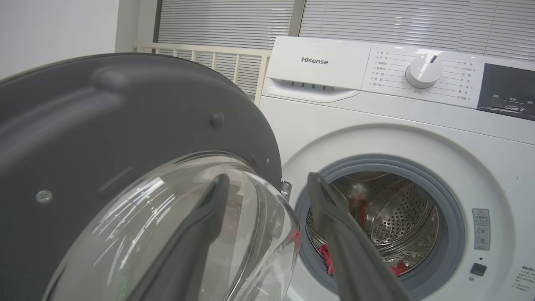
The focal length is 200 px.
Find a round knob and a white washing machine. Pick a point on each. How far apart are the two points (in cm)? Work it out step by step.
Round knob: at (426, 67), depth ≈ 33.5 cm
White washing machine: at (403, 119), depth ≈ 37.1 cm
Gap across the image ≈ 8.5 cm
Depth gap = 37.1 - 33.5 = 3.6 cm
Distance = sqrt(gap across the image^2 + depth gap^2) = sqrt(8.5^2 + 3.6^2) = 9.2 cm
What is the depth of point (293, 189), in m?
0.476
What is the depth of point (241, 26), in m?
1.501
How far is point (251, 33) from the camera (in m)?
1.481
